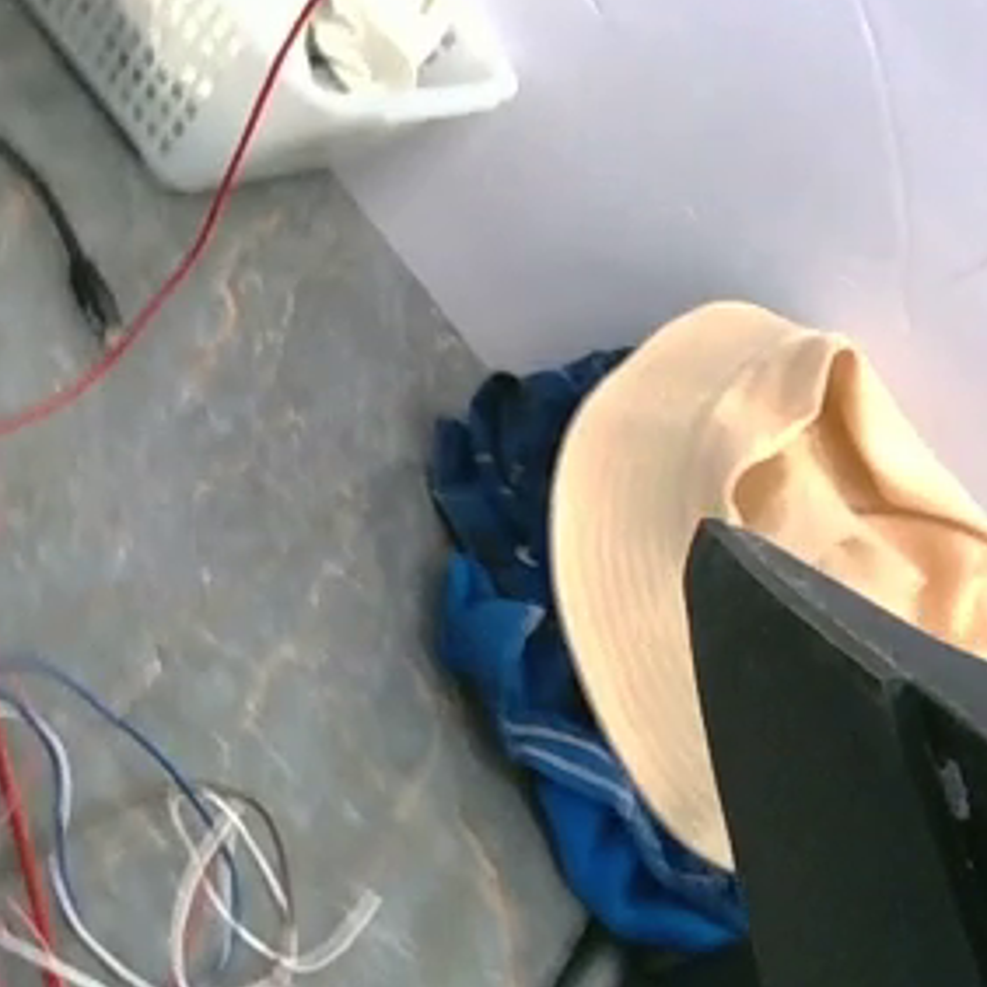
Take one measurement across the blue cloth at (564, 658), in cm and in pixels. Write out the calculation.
Physical size ~ 25.8 cm
Endpoints: (501, 374), (626, 938)
Size in pixels = sqrt((626 - 501)**2 + (938 - 374)**2) = 578 px
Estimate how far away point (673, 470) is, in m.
0.597
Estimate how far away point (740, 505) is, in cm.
58.2
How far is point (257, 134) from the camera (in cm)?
62.0
